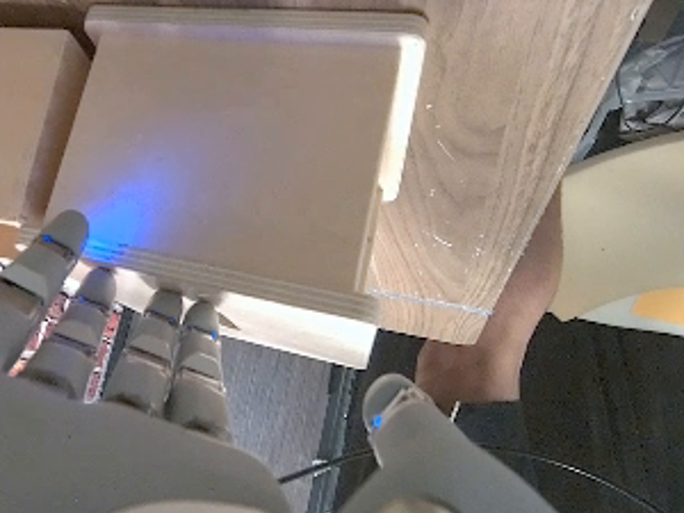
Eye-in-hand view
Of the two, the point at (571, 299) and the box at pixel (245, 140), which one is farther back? That's the point at (571, 299).
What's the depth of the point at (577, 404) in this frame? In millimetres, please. Somewhere near 2255 mm.
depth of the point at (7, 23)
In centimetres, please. 23.9 cm from the camera.
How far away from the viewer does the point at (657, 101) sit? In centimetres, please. Approximately 143.6 cm.
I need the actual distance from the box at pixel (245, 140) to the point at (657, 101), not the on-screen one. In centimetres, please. Around 145.5 cm.
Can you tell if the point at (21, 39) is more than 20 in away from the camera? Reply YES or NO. NO
